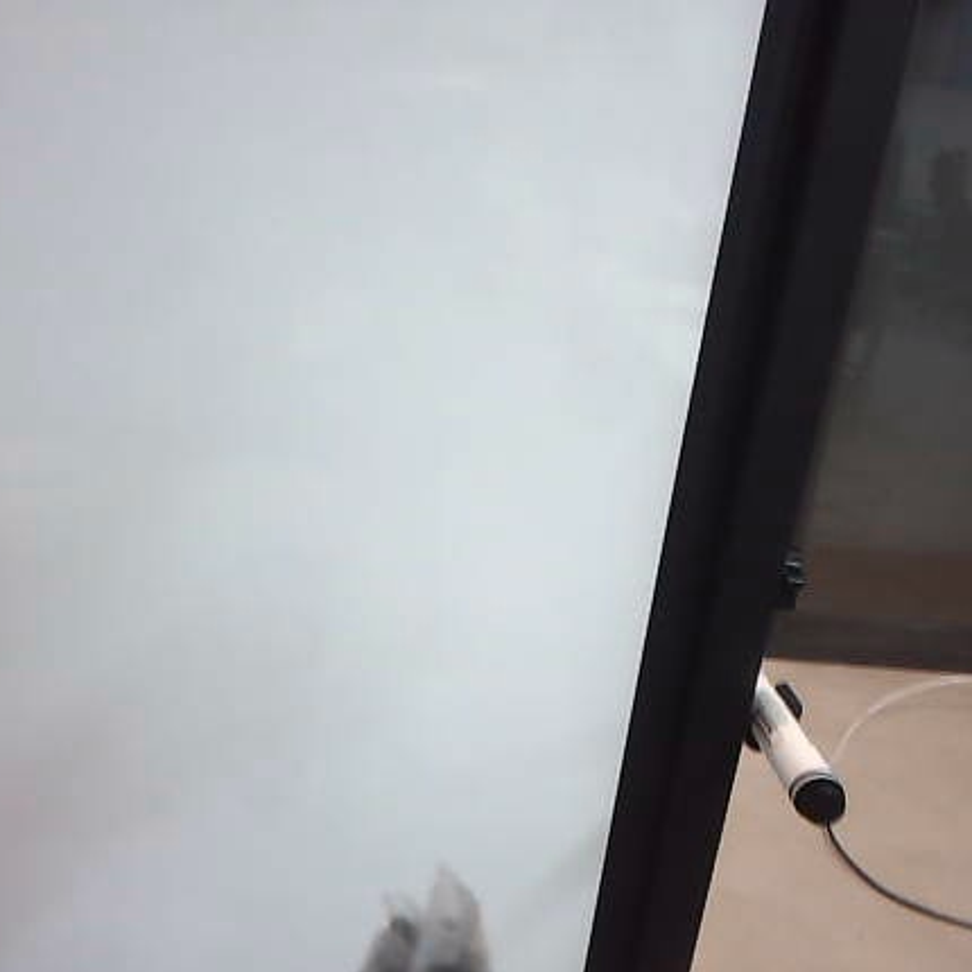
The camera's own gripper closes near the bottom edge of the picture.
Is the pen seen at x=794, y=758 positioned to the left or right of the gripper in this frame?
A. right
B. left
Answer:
A
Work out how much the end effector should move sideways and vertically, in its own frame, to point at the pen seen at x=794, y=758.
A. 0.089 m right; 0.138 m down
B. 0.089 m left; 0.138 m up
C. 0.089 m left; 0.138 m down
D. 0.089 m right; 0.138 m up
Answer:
A
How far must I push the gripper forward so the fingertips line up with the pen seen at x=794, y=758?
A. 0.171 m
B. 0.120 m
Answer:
A
